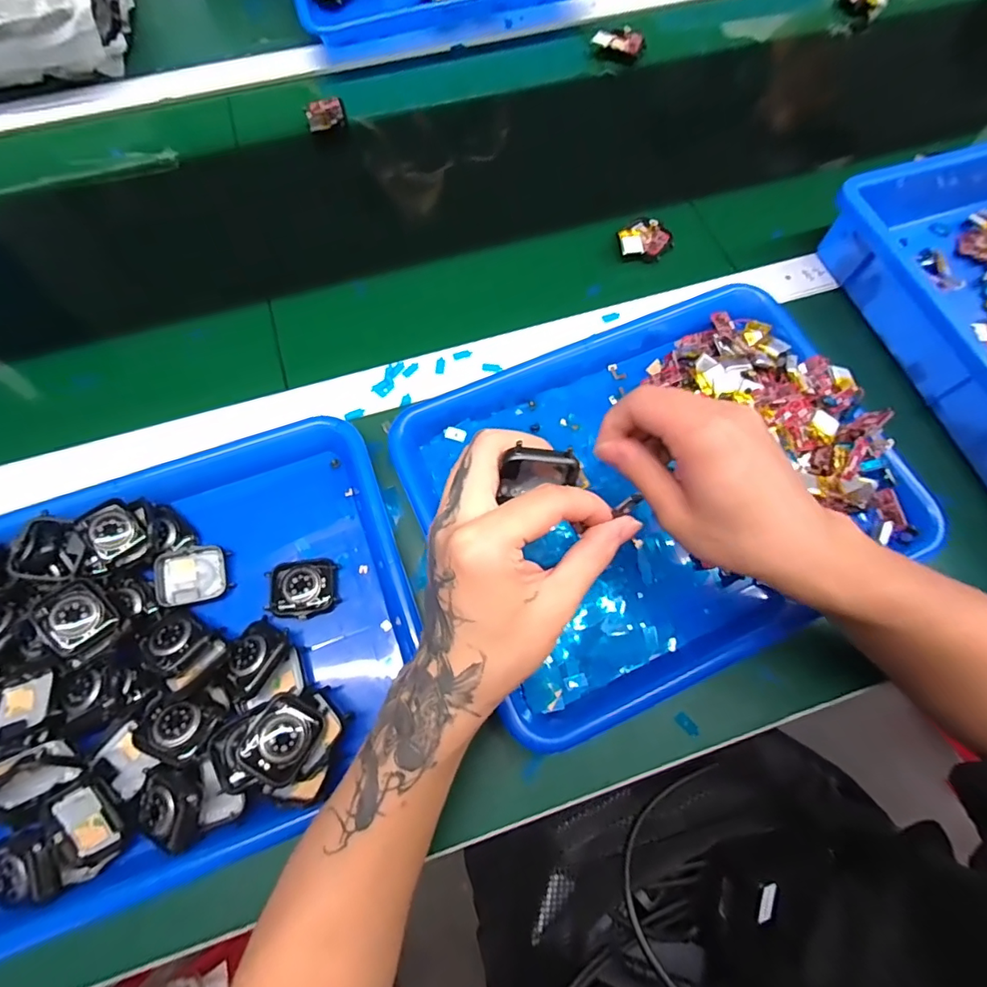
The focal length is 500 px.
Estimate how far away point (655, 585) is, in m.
0.33
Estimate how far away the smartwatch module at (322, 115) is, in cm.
51.6
